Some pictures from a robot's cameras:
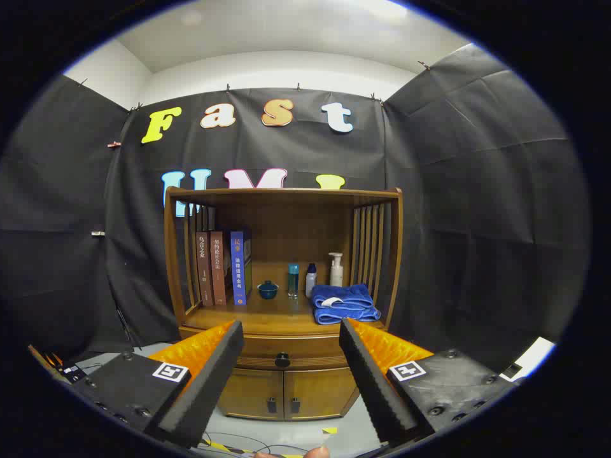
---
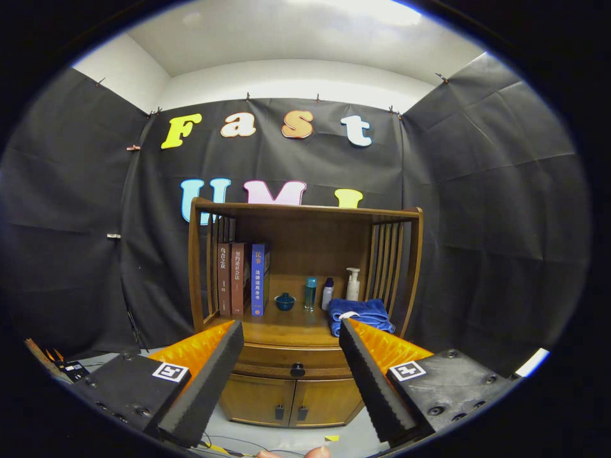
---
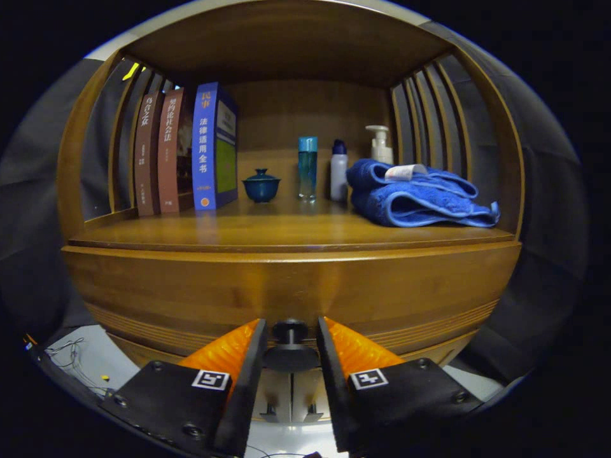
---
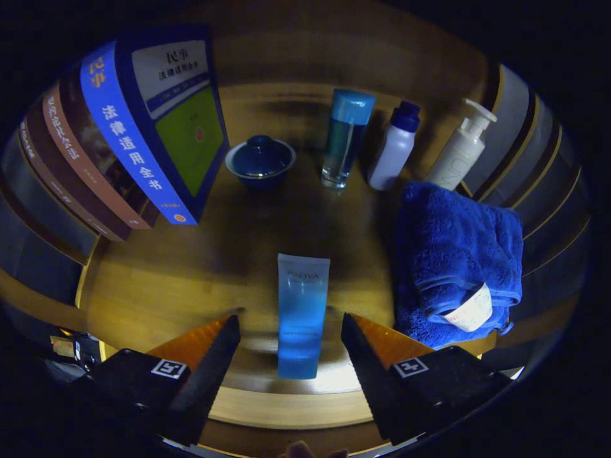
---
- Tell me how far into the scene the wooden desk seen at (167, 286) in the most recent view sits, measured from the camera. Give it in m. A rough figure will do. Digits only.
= 0.17
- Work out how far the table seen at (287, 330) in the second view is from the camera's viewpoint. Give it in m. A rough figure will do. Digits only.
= 0.51
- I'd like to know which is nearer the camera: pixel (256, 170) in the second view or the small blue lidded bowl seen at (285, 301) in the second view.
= small blue lidded bowl seen at (285, 301) in the second view
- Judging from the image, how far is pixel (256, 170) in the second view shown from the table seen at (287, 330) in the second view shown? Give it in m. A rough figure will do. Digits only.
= 0.95
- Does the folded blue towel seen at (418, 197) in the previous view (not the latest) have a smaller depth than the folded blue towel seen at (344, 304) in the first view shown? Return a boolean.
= true
